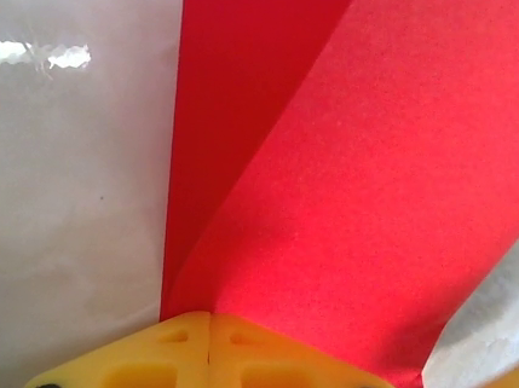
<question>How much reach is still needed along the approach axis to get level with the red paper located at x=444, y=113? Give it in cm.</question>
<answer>3.2</answer>
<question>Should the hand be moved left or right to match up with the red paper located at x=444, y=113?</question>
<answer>right</answer>
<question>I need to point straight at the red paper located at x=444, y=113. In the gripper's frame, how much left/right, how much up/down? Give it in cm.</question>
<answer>right 5.3, up 3.5</answer>
